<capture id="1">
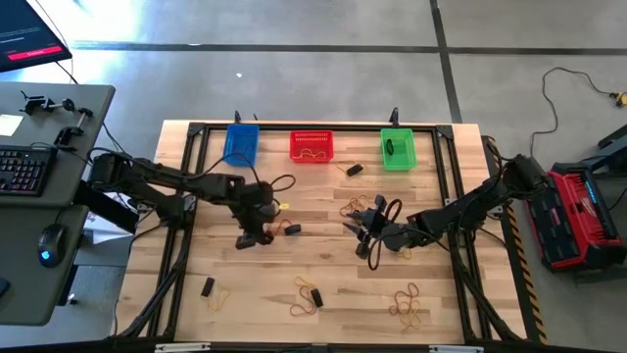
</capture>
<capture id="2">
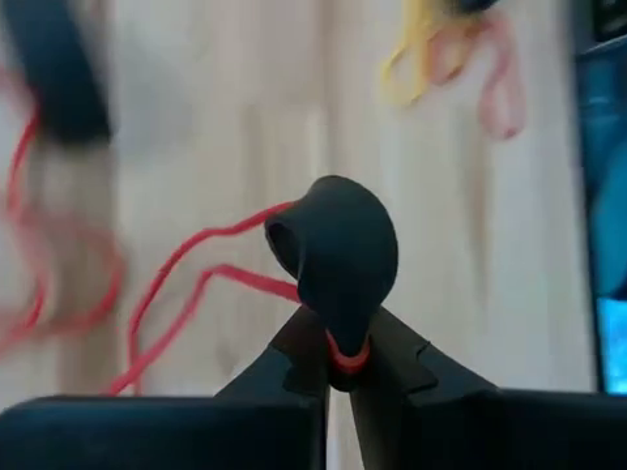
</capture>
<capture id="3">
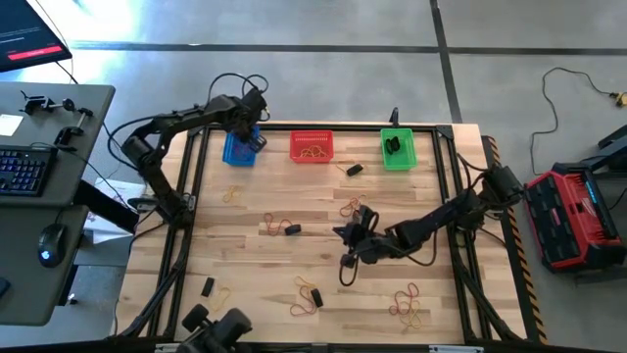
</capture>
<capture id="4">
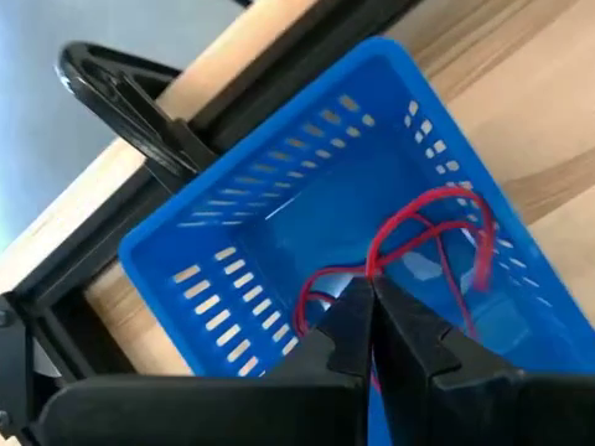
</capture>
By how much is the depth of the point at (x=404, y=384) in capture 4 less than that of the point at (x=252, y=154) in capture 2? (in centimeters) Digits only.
10.0

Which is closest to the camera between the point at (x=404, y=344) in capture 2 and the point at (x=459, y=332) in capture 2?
point at (x=404, y=344) in capture 2

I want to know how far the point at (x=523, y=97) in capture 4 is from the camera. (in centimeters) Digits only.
14.1

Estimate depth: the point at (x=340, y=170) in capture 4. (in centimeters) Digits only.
16.5

